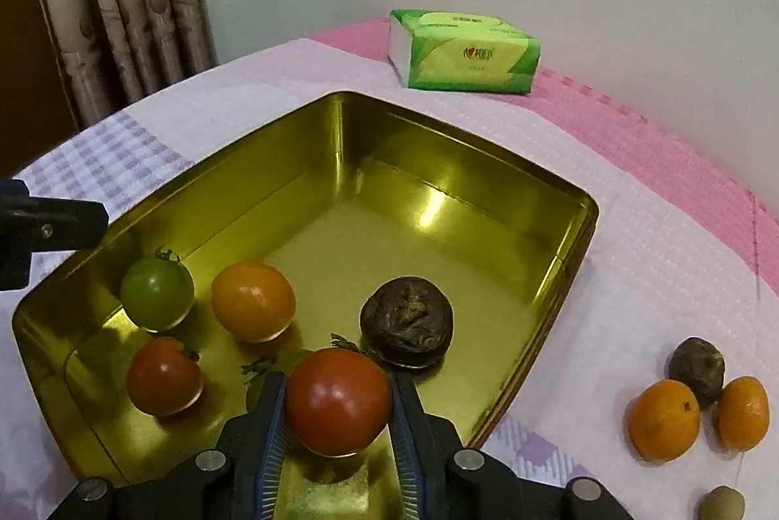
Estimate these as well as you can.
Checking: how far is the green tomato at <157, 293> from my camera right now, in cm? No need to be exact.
I'd estimate 17 cm.

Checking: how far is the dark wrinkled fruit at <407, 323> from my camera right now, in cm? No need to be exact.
I'd estimate 16 cm.

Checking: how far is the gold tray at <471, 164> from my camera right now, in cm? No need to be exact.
I'd estimate 21 cm.

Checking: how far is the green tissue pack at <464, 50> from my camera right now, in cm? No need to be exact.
I'd estimate 31 cm.

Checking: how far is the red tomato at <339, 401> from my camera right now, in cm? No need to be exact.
I'd estimate 10 cm.

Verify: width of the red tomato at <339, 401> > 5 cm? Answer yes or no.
No.

